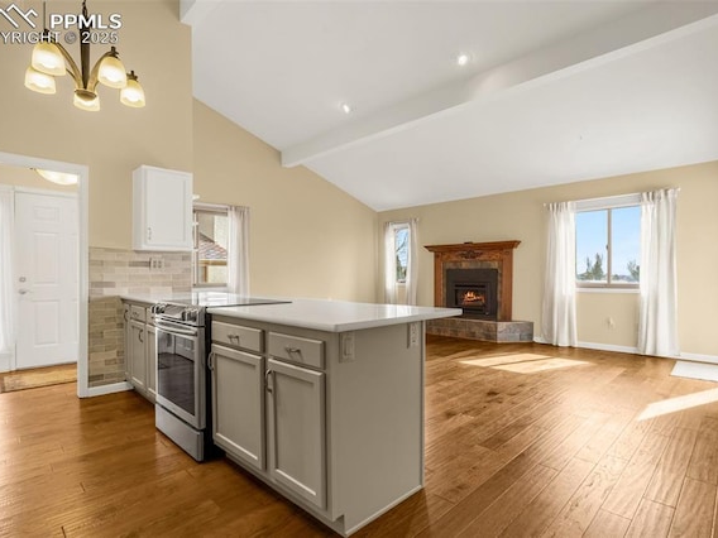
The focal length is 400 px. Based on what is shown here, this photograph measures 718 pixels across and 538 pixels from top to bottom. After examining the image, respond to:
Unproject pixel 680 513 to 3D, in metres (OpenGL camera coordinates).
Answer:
(1.49, -1.13, -1.82)

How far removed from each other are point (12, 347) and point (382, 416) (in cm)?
480

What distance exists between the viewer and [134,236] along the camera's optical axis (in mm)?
4042

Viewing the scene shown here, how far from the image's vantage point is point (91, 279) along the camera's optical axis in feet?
12.5

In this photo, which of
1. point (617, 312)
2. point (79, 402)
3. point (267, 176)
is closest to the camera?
point (79, 402)

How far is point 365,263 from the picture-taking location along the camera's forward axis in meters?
8.53

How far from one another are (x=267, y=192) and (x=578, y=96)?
4753 millimetres

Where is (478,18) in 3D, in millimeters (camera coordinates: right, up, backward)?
(1079, 2261, -3582)

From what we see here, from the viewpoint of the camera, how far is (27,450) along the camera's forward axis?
2.55 meters

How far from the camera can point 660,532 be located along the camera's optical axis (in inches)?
66.4

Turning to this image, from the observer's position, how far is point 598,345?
227 inches

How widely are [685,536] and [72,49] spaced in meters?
5.52

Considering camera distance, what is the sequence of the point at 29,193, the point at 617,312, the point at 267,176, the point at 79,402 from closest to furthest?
the point at 79,402, the point at 29,193, the point at 617,312, the point at 267,176

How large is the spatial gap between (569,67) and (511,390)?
301 centimetres

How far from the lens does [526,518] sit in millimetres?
1799

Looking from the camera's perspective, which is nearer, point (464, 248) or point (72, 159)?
point (72, 159)

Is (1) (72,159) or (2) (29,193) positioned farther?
(2) (29,193)

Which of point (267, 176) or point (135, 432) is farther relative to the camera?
point (267, 176)

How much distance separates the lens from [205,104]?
20.4 ft

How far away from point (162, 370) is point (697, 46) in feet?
16.5

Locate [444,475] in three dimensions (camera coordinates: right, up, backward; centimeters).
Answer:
(47, -113, -218)

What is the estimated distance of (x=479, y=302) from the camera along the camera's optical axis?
7.02m

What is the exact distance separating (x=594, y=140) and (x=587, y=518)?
459 centimetres
